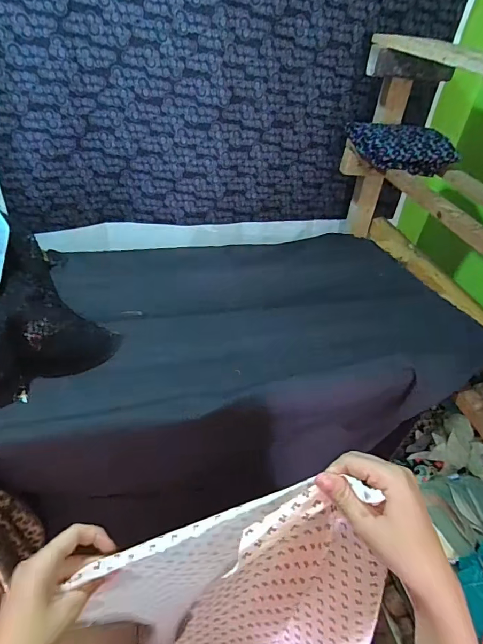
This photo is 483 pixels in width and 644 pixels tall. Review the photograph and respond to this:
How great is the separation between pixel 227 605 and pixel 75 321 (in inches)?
17.38

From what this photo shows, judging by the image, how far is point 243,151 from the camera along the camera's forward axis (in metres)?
1.02

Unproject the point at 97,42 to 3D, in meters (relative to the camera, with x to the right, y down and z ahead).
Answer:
(-0.286, -0.555, 0.823)

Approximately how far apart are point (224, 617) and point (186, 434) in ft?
1.35

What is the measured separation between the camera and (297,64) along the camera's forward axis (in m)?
0.93

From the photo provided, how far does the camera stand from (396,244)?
106.7 centimetres

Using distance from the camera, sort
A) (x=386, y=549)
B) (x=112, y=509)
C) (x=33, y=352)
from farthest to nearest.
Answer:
(x=112, y=509), (x=33, y=352), (x=386, y=549)

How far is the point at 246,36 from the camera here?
2.851 feet

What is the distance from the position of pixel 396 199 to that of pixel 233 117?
0.55 metres

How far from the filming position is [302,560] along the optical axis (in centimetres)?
39.2

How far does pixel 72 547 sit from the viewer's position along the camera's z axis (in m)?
0.35

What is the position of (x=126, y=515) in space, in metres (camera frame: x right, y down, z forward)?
(-0.231, 0.390, 0.835)

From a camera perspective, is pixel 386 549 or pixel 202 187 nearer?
pixel 386 549

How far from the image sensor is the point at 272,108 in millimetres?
974

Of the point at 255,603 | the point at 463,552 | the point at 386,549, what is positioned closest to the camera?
the point at 386,549

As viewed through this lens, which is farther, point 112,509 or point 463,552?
point 112,509

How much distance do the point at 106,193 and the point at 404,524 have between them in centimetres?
96.2

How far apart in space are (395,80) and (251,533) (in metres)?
0.97

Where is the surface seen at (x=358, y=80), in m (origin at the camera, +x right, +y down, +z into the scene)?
(0.275, -0.568, 0.973)

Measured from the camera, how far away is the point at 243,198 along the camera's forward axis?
3.600 feet

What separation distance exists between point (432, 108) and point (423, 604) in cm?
113.6

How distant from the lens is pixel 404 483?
0.32m

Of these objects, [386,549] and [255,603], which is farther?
[255,603]
